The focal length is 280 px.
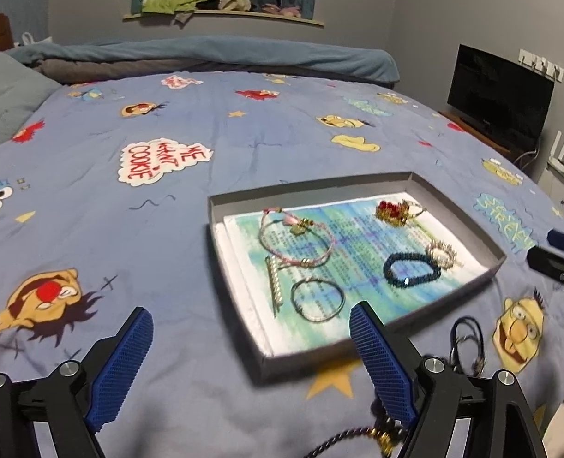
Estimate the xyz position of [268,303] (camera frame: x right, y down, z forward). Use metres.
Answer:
(-0.010, 0.061, 0.227)

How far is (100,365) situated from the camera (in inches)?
2.58

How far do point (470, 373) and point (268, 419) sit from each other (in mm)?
186

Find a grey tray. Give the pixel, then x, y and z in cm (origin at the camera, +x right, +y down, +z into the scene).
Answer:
(313, 192), at (3.8, -4.3, 33.8)

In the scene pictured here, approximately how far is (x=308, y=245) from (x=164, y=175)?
0.223m

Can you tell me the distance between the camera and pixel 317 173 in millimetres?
416

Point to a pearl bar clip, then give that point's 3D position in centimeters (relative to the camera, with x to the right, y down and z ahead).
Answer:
(276, 284), at (-0.5, 4.7, 23.8)

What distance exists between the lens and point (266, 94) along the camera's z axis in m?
0.777

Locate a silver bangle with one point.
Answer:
(317, 300)

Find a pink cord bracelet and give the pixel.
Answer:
[294,240]

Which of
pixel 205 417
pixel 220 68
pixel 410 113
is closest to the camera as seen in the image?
pixel 205 417

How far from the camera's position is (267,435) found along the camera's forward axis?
150 millimetres

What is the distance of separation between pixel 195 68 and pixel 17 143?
2.628ft

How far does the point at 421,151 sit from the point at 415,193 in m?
0.252

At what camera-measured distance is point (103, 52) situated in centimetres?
82.3

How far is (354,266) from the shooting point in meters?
0.271

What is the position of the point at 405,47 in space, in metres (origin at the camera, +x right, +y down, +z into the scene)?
(1.105, -1.552, 1.928)

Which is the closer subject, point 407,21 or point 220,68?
point 220,68

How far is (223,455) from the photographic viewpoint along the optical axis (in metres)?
0.133

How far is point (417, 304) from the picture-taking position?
0.235 metres

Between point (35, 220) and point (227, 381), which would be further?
point (35, 220)
